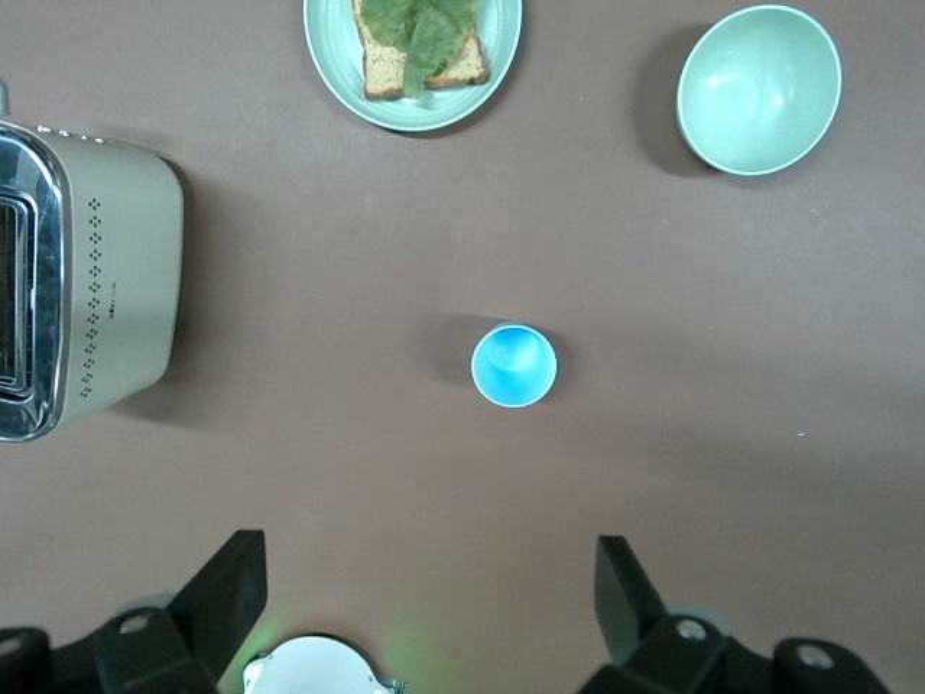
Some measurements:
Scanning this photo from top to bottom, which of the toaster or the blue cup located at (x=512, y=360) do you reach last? the blue cup
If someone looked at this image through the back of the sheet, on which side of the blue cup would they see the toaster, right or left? right
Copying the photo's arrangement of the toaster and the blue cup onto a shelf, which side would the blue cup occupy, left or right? right
